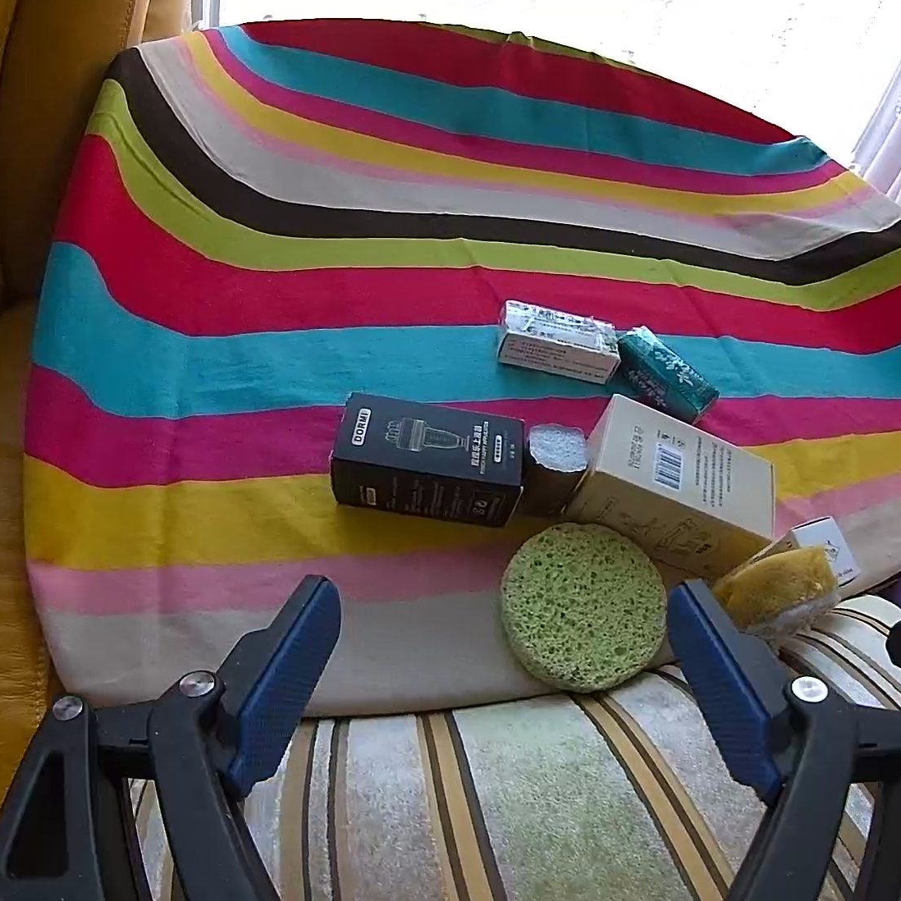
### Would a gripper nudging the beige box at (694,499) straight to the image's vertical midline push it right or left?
Left.

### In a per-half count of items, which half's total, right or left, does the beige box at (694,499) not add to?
Left.

